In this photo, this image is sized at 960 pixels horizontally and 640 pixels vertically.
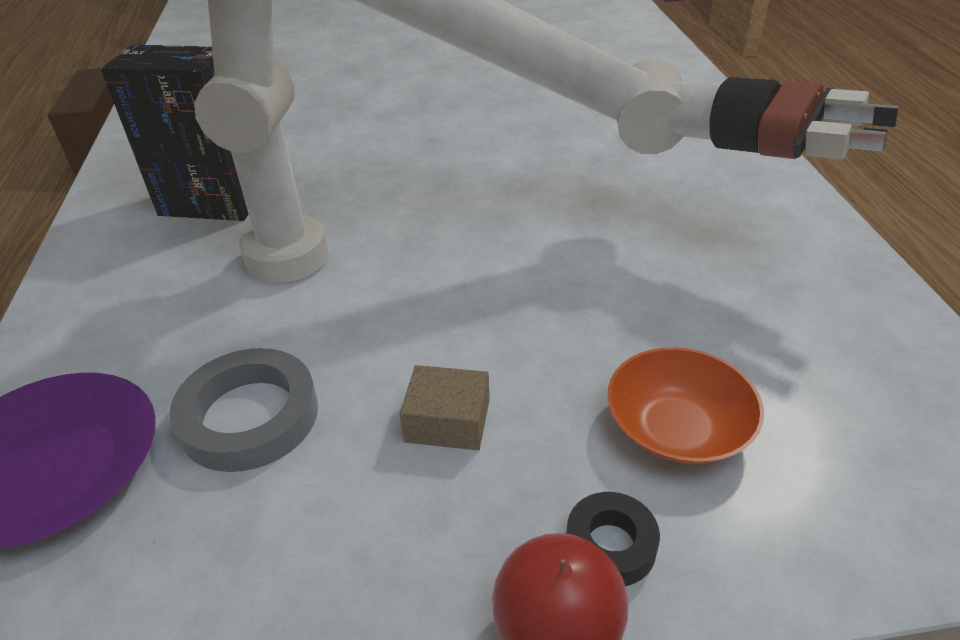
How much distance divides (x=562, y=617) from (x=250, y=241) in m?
0.501

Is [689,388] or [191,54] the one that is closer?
[689,388]

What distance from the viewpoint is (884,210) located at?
1.988 meters

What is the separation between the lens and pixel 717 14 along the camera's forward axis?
2.935 metres

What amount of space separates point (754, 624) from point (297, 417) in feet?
1.173

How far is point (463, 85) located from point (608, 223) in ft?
1.334

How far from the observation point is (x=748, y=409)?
57.1 centimetres

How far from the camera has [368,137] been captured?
975 millimetres

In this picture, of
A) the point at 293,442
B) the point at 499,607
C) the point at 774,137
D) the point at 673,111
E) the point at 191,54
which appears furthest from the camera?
the point at 191,54

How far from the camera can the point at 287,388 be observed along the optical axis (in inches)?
24.68

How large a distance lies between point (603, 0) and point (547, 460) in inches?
41.59

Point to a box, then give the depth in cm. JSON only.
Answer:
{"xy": [173, 131], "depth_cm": 76.7}

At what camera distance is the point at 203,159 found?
0.785m

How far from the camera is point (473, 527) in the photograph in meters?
0.526

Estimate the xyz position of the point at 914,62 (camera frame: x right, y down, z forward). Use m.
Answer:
(1.602, -0.949, 2.699)

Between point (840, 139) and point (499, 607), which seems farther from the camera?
point (840, 139)

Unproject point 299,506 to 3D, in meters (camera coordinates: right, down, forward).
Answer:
(-0.134, 0.139, 0.544)

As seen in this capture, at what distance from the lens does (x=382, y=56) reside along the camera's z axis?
118.0cm

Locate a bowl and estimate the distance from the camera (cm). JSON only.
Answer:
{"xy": [685, 405], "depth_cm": 60.0}
